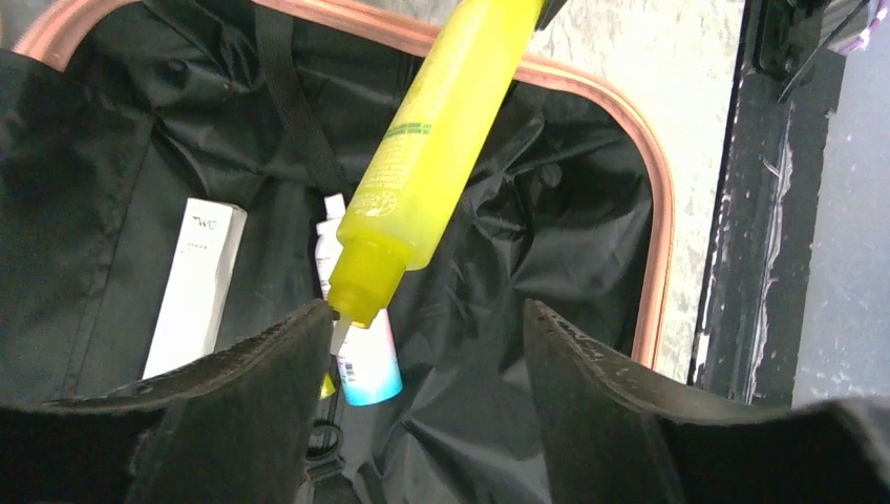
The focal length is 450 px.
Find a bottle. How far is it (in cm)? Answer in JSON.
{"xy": [400, 210], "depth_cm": 16.6}
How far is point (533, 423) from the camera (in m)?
0.36
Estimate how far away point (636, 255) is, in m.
0.33
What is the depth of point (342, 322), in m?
0.17
